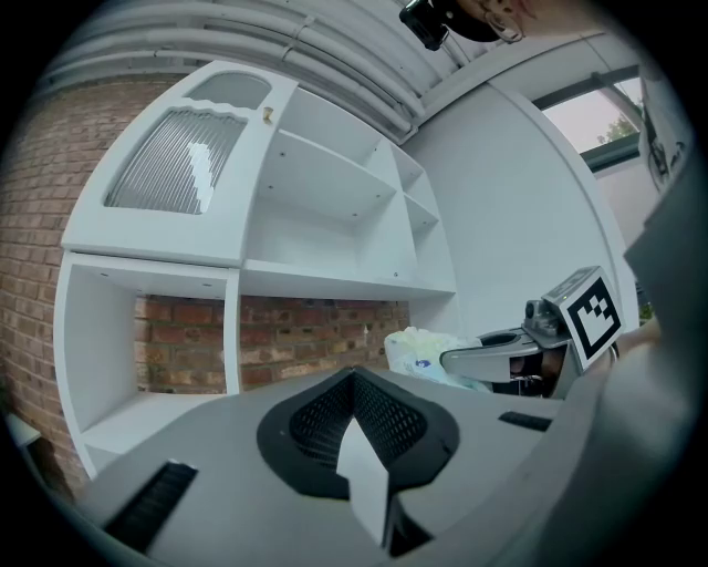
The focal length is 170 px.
Operator: Depth of the pack at pixel [424, 352] from the viewer?
Robot: That's 17.1 cm.
Operator: What's the spatial distance between pixel [413, 187] and the pack at pixel [424, 352]?
Robot: That's roughly 87.1 cm.
Operator: Of pixel [413, 187] and pixel [458, 371], which sits deeper in the scene?
Robot: Pixel [413, 187], I'd say.
Operator: Based on this photo, what's the distance between pixel [503, 346] and pixel [236, 156]?
Robot: It's about 43.6 cm.
Operator: From where the camera stands, is pixel [499, 344] or pixel [306, 216] closer?
Robot: I'd say pixel [499, 344].
Operator: How far into the scene is pixel [503, 346], counting from the camera?
Robot: That's 12.6 cm.
